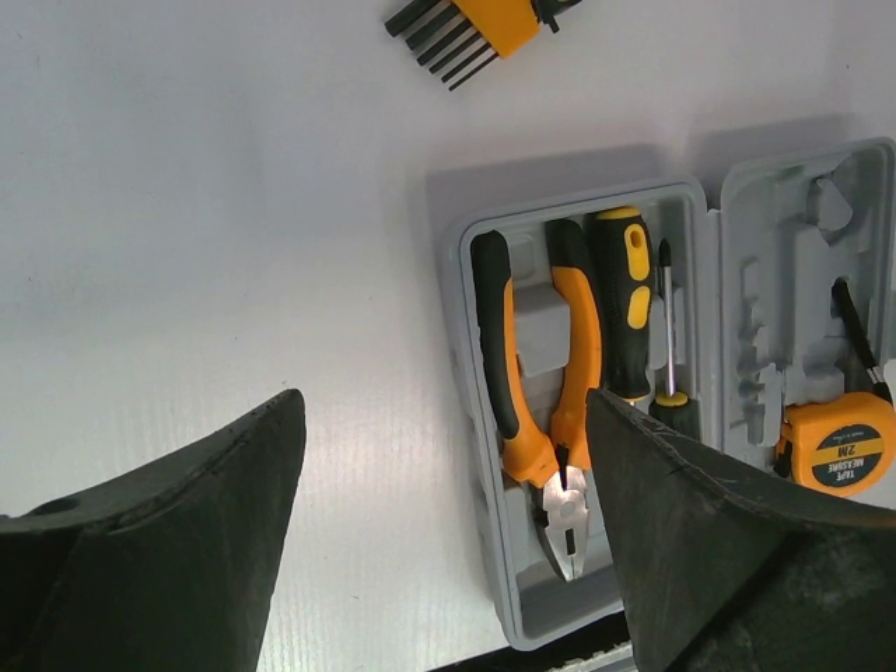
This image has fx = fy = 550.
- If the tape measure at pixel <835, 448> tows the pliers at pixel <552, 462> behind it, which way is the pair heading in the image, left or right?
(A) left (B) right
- (B) right
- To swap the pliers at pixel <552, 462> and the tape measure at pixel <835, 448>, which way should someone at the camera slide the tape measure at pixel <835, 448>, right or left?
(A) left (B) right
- (A) left
